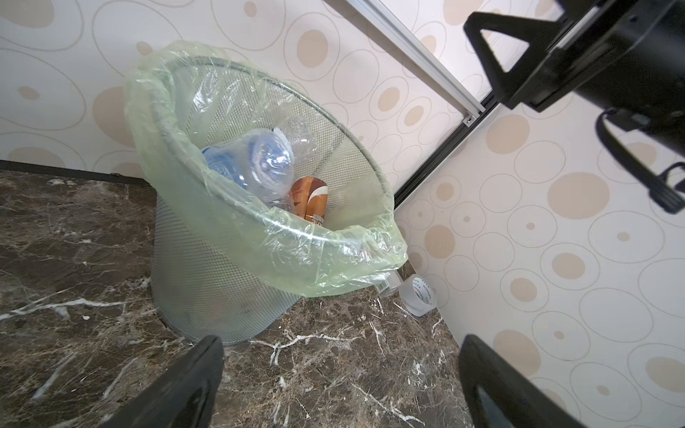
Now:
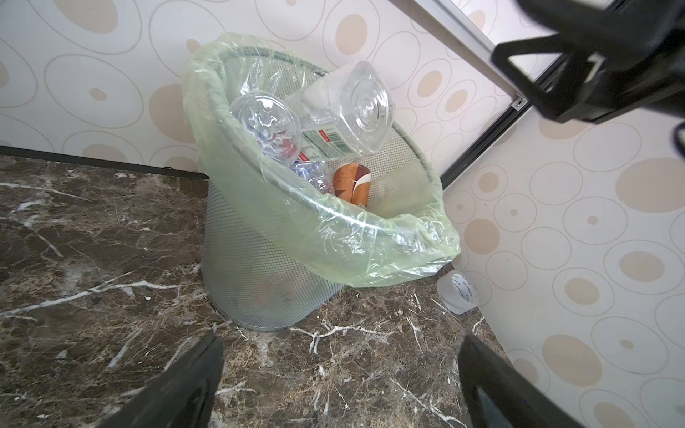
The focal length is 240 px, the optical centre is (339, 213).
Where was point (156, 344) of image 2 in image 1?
[94, 368]
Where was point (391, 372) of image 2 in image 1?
[353, 378]
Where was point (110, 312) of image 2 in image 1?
[37, 336]
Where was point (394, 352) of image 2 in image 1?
[357, 357]
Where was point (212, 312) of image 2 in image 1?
[163, 328]
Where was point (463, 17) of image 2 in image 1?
[416, 41]
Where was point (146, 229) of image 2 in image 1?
[86, 241]
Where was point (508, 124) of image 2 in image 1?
[460, 139]
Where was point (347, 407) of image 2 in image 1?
[308, 416]
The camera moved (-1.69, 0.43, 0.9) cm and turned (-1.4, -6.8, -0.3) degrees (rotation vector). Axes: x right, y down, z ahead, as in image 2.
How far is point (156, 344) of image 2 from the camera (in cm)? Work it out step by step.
In image 1: (94, 368)
Lens distortion: small, but non-square pixels can throw off triangulation
Depth by eye ≈ 29.4 cm
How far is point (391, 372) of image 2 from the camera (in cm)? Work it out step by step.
In image 1: (353, 378)
Lens distortion: small, but non-square pixels can throw off triangulation
Depth by eye ≈ 42.5 cm
